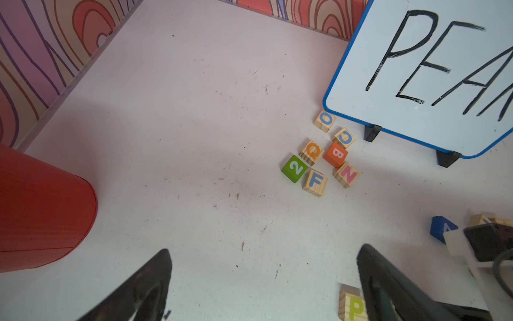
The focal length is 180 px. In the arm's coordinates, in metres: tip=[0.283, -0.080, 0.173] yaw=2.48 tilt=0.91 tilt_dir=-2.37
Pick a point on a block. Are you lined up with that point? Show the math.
Block: at (294, 168)
Spot straight below the gripper: (235, 251)
Gap right in the image ≈ 0.085 m
Gap up in the image ≈ 0.108 m
Image right, in the arm's axes = (cos(yaw), sin(yaw)) = (cos(2.48), sin(2.48)) = (-0.789, 0.614)
Image up, in the arm's axes = (-sin(yaw), cos(yaw)) = (-0.614, -0.789)
Move = gap right × image right + gap up × image up = 0.085 × (-0.789, 0.614) + 0.108 × (-0.614, -0.789) = (-0.133, -0.033) m
New position = tip + move = (0.283, -0.080) + (-0.133, -0.033) = (0.150, -0.113) m
Distance to move = √((-0.133)² + (-0.033)²) = 0.137 m
Lined up (within 0.02 m)? 0.137 ≥ 0.02, so no
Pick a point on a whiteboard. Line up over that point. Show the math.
Whiteboard: at (403, 86)
Spot straight below the gripper: (235, 251)
Gap right in the image ≈ 0.246 m
Gap up in the image ≈ 0.221 m
Image right, in the arm's axes = (cos(yaw), sin(yaw)) = (cos(2.48), sin(2.48)) = (-0.789, 0.614)
Image up, in the arm's axes = (-sin(yaw), cos(yaw)) = (-0.614, -0.789)
Move = gap right × image right + gap up × image up = 0.246 × (-0.789, 0.614) + 0.221 × (-0.614, -0.789) = (-0.330, -0.023) m
New position = tip + move = (0.283, -0.080) + (-0.330, -0.023) = (-0.047, -0.103) m
Distance to move = √((-0.330)² + (-0.023)²) = 0.331 m
Lined up before moving (within 0.02 m)? 0.331 ≥ 0.02, so no
